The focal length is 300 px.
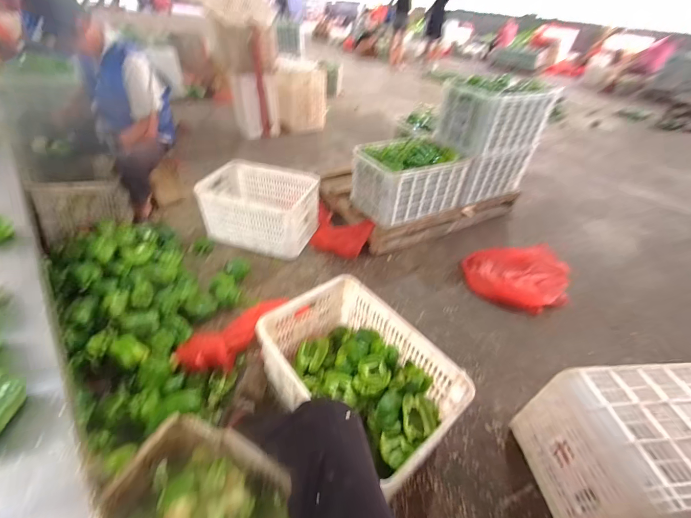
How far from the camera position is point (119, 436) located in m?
0.76

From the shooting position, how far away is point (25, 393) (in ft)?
1.79

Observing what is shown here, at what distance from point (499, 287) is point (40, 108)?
2349 mm

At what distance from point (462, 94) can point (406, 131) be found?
0.44 m

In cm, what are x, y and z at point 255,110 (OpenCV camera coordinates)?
(-68.1, -113.1, 231.0)

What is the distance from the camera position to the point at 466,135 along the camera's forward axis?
1527mm

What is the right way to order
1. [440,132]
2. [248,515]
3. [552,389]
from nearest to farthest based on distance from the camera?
[248,515]
[552,389]
[440,132]

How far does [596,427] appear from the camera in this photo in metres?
0.68

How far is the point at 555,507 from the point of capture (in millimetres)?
769

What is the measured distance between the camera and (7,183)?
104.9 centimetres

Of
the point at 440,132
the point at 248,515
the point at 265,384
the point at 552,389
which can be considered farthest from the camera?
the point at 440,132

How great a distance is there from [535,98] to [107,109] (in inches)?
76.80

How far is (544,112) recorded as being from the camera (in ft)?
5.21

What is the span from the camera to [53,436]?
0.51 meters

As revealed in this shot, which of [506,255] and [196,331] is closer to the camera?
[196,331]

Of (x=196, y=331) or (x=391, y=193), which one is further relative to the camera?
(x=391, y=193)

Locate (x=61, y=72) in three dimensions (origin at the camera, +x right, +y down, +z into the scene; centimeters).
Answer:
(-132.7, -87.3, 142.2)

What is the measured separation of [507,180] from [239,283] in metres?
1.55

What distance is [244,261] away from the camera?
1.31 metres

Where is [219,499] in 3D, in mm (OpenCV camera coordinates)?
(-247, 471, 594)

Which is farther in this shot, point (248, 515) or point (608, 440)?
point (608, 440)

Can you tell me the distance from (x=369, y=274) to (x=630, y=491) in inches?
41.17

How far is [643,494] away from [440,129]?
4.973ft
